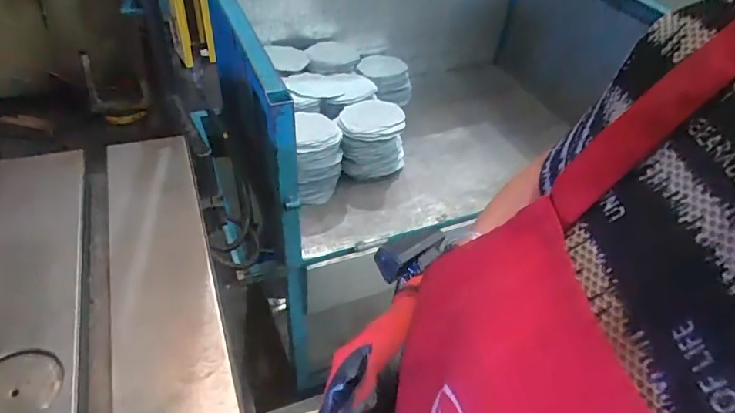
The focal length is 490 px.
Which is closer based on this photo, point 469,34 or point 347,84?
point 347,84

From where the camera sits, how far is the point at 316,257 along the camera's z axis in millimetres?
1044

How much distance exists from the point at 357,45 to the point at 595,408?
1.241 m

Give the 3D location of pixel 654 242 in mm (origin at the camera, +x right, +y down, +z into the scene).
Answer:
(121, 15, 207)

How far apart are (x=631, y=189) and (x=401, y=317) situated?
7.71 inches

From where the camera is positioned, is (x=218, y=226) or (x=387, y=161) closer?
(x=218, y=226)

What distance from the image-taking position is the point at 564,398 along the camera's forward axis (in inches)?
7.87

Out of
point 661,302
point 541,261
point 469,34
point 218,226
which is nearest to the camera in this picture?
point 661,302

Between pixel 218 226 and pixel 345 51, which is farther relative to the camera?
pixel 345 51

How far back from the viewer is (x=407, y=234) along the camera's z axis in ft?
3.666

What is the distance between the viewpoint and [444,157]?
1.273m

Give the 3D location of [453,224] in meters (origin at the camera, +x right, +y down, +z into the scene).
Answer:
(0.196, 0.041, 1.124)

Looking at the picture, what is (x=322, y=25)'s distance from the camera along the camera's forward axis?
1264 millimetres

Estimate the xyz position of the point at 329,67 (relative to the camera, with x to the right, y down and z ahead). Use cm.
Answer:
(-9.7, -35.5, 125.6)

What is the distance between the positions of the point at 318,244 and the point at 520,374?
0.867 metres

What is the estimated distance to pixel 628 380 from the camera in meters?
0.189

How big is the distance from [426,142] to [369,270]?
38.1cm

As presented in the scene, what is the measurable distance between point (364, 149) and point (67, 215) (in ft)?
2.046

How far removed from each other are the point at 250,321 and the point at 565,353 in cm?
139.2

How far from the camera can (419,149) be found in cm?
125.0

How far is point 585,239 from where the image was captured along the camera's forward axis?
0.231 metres

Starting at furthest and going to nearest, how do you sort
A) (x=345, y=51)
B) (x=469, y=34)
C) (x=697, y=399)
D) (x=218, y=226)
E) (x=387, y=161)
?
(x=469, y=34) → (x=345, y=51) → (x=387, y=161) → (x=218, y=226) → (x=697, y=399)

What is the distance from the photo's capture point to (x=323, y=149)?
43.13 inches
